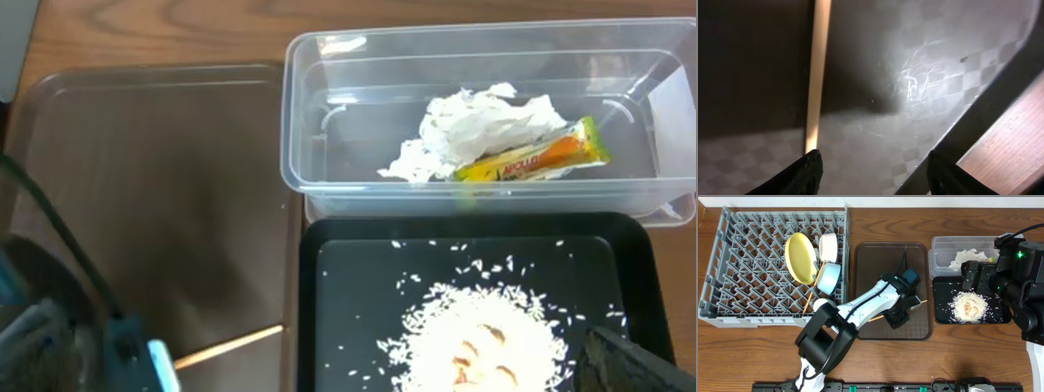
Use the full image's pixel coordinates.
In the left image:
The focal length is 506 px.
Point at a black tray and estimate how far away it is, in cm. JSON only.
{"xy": [341, 294], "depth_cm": 42.6}
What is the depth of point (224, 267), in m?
0.44
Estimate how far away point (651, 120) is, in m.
0.43
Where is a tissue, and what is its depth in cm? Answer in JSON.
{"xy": [481, 125], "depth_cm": 43.8}
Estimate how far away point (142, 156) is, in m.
0.49
